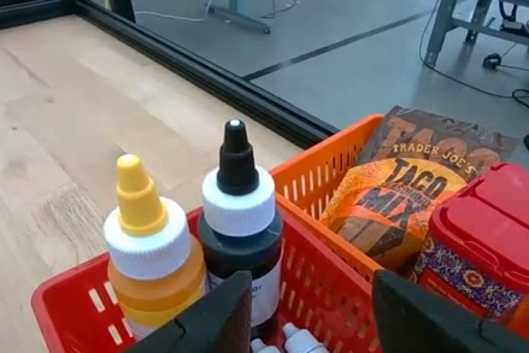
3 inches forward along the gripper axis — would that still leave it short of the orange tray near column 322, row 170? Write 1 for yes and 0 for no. 1
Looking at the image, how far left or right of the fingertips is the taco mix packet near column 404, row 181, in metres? 0.067 metres right
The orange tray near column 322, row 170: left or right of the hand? Right
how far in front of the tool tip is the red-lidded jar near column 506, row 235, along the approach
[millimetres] 38 millimetres
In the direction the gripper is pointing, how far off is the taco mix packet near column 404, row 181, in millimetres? 129 millimetres
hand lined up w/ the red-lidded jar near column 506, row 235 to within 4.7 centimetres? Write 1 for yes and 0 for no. 0
